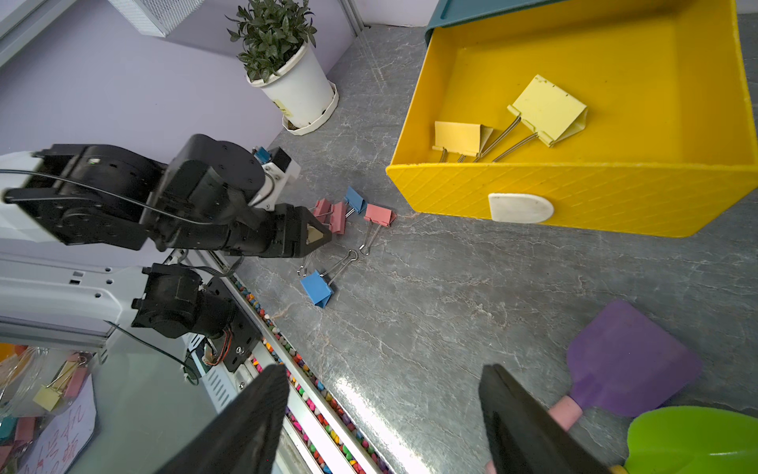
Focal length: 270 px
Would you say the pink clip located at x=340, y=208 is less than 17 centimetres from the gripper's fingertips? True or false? False
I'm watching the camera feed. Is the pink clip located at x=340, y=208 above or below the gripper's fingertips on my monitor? Above
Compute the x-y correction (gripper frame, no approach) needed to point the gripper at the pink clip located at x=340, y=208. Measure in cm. 7.2 centimetres left and 8.6 centimetres down
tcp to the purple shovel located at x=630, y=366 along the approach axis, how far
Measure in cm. About 10.5 centimetres
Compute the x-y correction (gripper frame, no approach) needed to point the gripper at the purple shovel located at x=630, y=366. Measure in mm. 228 millimetres right and 125 millimetres down
